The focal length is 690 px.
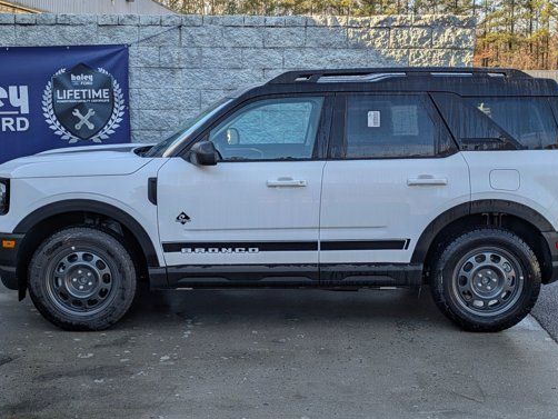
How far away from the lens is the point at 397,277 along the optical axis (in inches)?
208

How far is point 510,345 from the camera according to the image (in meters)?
5.10

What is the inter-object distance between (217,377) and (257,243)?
3.62ft

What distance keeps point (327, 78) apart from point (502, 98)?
1361 millimetres

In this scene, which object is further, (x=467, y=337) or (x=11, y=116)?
(x=11, y=116)

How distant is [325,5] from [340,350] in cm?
7710

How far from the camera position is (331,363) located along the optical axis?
4751mm

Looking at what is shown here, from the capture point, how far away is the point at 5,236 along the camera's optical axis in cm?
532

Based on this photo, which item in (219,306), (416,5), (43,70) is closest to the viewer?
(219,306)

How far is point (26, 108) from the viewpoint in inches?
329

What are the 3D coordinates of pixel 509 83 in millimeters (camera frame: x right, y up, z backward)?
(1775, 967, -5248)

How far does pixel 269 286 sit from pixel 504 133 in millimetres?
2138

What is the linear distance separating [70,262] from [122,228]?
0.46 metres

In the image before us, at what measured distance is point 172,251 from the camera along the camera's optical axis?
17.3 feet

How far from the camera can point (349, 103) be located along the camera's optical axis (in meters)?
5.28

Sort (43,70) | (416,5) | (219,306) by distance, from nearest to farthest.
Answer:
(219,306)
(43,70)
(416,5)

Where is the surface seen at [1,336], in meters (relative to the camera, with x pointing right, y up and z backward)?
(-2.13, -0.97, -5.40)

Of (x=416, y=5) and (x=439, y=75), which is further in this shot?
(x=416, y=5)

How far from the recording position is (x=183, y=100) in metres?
8.47

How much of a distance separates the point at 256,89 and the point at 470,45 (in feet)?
13.2

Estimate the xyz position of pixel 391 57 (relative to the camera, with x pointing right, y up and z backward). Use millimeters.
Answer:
(1371, 1850, -8327)

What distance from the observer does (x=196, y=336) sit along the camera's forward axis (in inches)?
212

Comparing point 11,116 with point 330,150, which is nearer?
point 330,150
